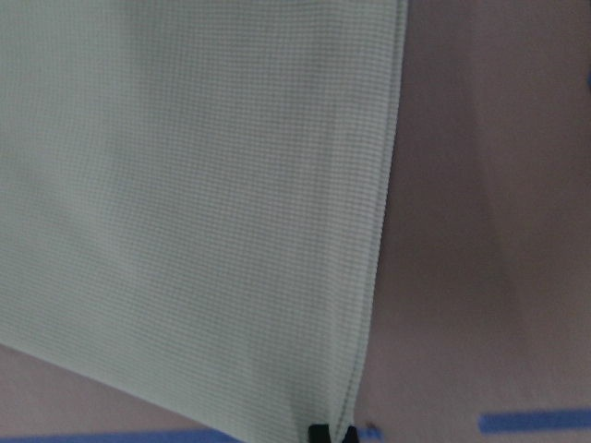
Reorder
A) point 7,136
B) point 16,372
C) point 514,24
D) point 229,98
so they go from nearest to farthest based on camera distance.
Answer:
point 514,24 → point 229,98 → point 7,136 → point 16,372

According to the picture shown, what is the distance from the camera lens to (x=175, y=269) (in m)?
0.194

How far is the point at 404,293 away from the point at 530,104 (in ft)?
0.293

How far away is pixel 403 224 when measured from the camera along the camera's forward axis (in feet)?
0.586

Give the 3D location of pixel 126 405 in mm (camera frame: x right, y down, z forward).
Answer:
(-88, 96, 221)

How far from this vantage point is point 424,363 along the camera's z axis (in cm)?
18.6

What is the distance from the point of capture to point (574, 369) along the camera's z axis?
0.565 ft

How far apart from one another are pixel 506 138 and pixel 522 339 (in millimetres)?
82

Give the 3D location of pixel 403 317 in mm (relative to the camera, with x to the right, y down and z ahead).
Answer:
(46, 42, 185)

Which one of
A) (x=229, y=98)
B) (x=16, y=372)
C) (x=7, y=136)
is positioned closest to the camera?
(x=229, y=98)

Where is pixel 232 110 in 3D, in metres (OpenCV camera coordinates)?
(-0.028, -0.048, 0.185)

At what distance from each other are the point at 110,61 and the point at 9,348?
0.165 meters

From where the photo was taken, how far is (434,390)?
7.37 inches

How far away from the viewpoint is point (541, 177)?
0.539ft

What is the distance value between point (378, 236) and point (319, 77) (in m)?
0.069

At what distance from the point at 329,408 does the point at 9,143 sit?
7.82 inches

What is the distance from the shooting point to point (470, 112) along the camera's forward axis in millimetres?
166

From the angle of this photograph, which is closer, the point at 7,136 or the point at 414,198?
the point at 414,198

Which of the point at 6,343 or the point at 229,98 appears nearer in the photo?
the point at 229,98

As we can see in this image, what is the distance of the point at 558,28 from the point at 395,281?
0.114 metres

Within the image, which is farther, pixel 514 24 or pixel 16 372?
pixel 16 372

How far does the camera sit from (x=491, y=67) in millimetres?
163

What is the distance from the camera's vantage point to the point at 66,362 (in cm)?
22.1
